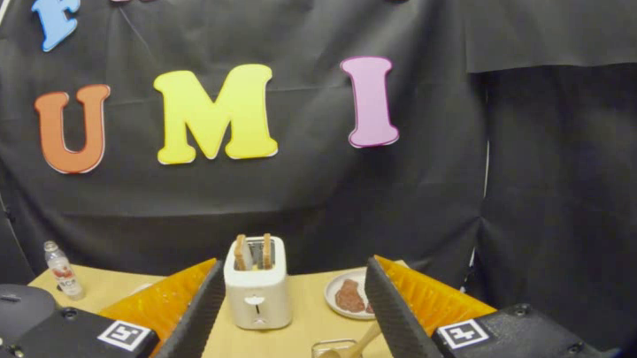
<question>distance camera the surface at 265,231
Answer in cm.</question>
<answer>The surface at 265,231 sits 82.4 centimeters from the camera.</answer>
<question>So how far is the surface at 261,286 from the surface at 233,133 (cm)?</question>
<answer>The surface at 233,133 lies at a distance from the surface at 261,286 of about 49.7 centimeters.</answer>
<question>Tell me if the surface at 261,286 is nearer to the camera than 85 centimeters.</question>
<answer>Yes</answer>
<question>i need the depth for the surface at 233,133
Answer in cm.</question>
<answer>The surface at 233,133 has a depth from the camera of 77.5 centimeters.</answer>
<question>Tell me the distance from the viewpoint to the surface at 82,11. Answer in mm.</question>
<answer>The estimated depth of the surface at 82,11 from the camera is 544 millimeters.</answer>
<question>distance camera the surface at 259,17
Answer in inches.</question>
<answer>The distance from the camera to the surface at 259,17 is 29.0 inches.</answer>
